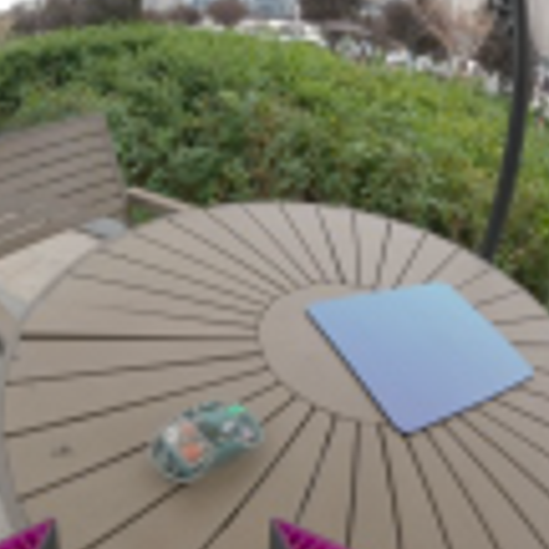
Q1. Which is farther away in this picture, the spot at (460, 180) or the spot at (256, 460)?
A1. the spot at (460, 180)

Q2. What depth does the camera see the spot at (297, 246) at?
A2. 69.6 cm

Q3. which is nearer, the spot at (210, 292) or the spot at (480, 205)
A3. the spot at (210, 292)

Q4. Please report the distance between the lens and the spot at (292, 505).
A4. 31.9 cm

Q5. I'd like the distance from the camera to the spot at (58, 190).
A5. 101.8 cm

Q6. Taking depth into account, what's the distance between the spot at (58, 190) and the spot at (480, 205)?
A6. 150.1 cm

